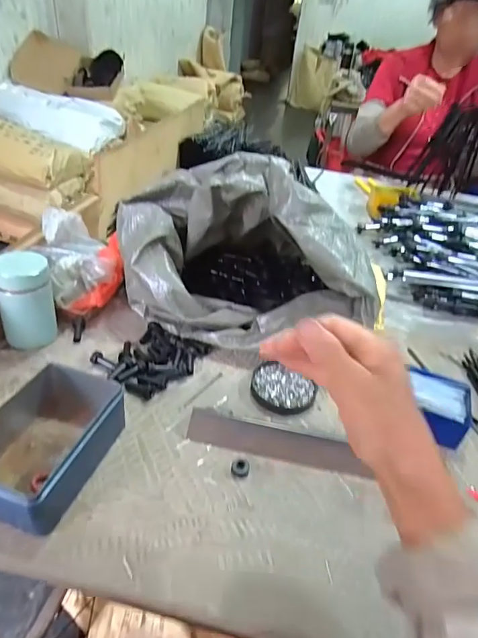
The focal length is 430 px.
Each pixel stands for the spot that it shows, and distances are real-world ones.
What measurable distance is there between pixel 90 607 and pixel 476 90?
189.3 centimetres

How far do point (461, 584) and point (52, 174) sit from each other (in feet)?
8.045

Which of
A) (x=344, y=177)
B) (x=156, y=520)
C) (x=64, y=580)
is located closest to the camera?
(x=64, y=580)

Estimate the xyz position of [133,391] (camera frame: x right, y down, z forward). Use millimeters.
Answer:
(-131, 90, 531)

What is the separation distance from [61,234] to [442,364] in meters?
0.619

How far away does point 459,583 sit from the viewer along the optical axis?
0.237 m

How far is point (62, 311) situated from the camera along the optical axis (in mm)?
621

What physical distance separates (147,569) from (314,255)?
0.388 meters

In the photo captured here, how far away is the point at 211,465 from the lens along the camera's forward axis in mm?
458

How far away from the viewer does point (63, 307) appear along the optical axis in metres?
0.618

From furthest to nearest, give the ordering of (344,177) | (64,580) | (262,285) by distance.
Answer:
(344,177) > (262,285) > (64,580)

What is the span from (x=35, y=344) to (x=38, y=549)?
0.282m

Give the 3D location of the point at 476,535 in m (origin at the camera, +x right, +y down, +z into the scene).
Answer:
(0.140, 0.127, 0.250)

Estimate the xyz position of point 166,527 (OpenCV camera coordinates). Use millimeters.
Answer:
(-68, 195, 400)

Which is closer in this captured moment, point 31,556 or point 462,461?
point 31,556

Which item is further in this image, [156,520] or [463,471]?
[463,471]

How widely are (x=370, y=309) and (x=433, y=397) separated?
0.135 m

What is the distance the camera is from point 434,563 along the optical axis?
24.7 cm

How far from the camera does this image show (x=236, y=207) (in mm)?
633

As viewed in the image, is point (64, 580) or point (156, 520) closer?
point (64, 580)

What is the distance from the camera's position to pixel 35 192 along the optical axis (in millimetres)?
2284

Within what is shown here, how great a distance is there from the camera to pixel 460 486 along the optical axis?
481 mm

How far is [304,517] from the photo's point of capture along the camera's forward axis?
0.426 metres
